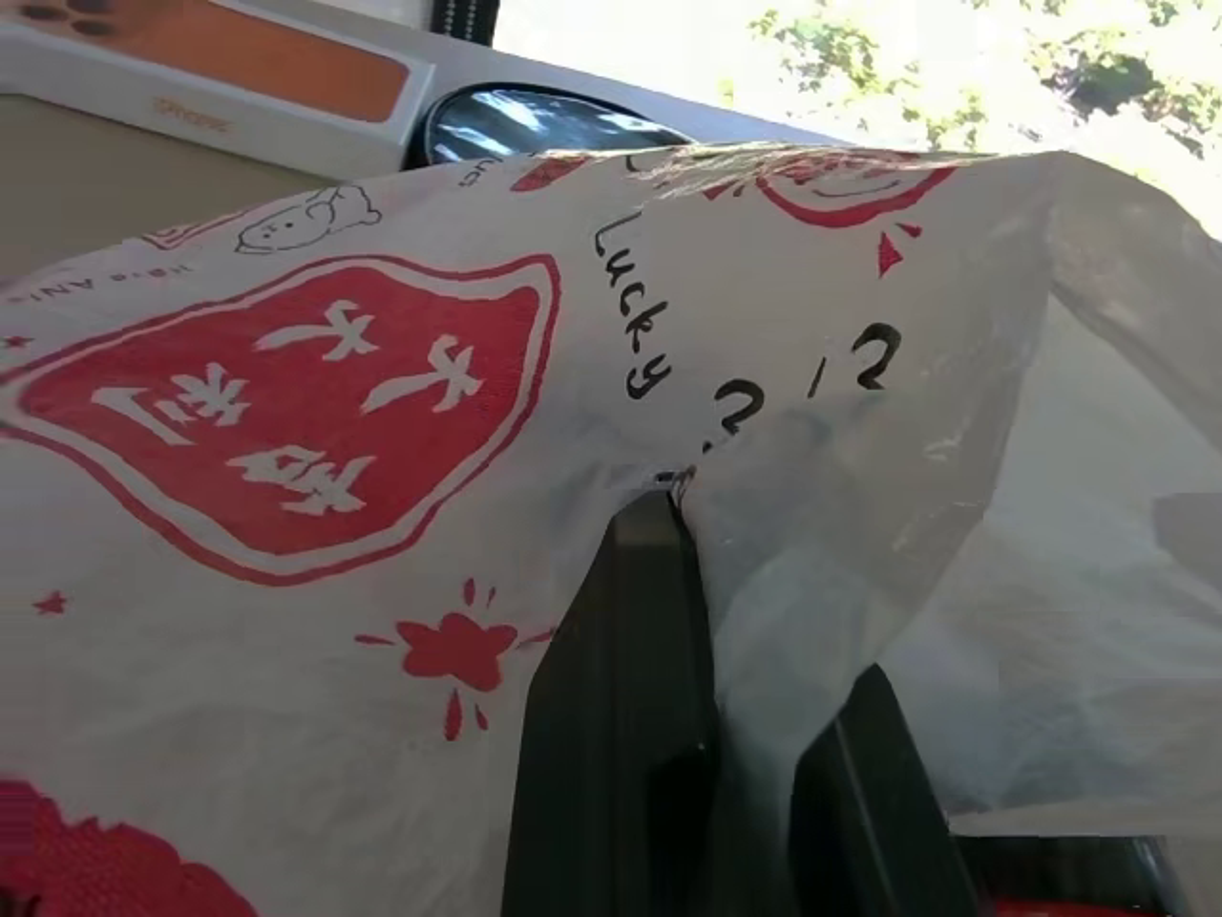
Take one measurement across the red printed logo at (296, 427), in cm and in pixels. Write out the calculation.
Actual size ~ 7.8 cm
Edges: (112, 491), (549, 341)
Size in the image = sqrt((549 - 112)**2 + (491 - 341)**2) = 462 px
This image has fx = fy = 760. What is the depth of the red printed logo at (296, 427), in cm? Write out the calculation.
Distance from the camera = focal length * actual size / size in the image = 760 * 7.8 / 462 = 12.8 cm
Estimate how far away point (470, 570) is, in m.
0.116
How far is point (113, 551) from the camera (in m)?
0.119
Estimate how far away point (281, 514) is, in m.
0.124
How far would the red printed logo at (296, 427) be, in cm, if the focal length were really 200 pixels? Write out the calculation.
Distance from the camera = focal length * actual size / size in the image = 200 * 7.8 / 462 = 3.4 cm
